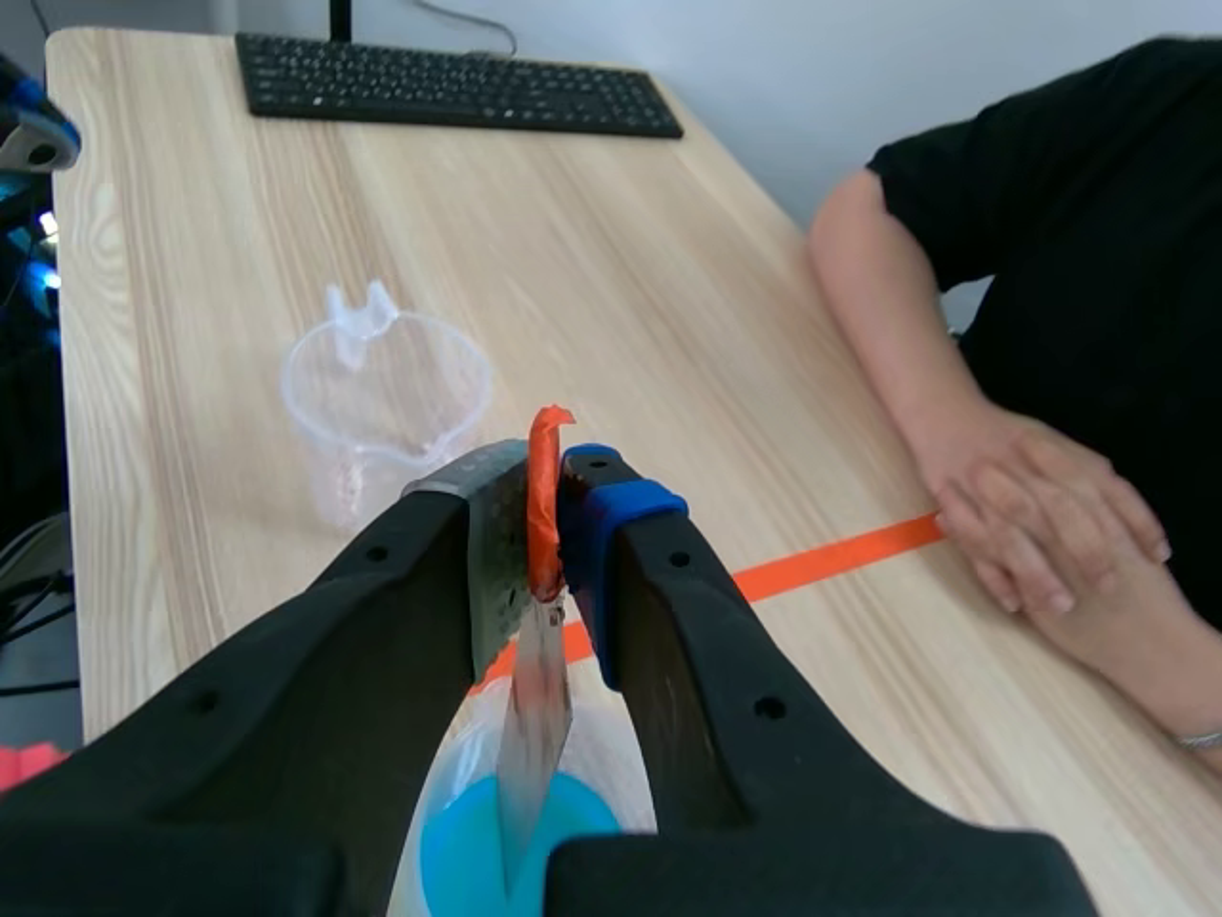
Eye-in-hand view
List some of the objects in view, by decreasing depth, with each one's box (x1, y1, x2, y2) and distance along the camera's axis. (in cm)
- black keyboard: [237, 34, 684, 138]; 63.6 cm
- orange tape strip: [472, 514, 943, 693]; 44.0 cm
- clear plastic cup: [281, 281, 491, 531]; 41.9 cm
- clear cup with blue liquid: [388, 678, 655, 917]; 27.9 cm

